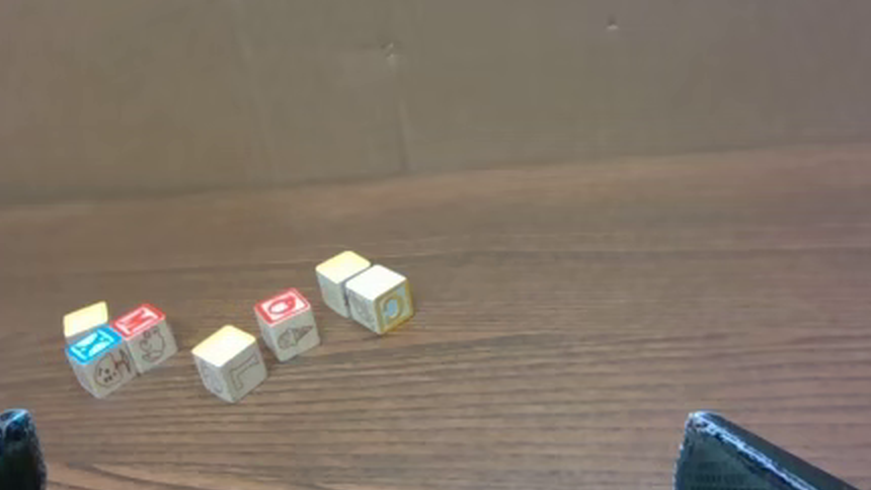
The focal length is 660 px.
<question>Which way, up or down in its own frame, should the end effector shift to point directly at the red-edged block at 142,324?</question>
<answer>Move down.</answer>
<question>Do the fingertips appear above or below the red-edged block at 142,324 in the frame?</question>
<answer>In the frame, the fingertips are below the red-edged block at 142,324.</answer>
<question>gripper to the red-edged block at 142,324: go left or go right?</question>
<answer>From what I can see, left.</answer>
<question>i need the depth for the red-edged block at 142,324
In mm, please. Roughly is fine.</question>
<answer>Close to 442 mm.</answer>
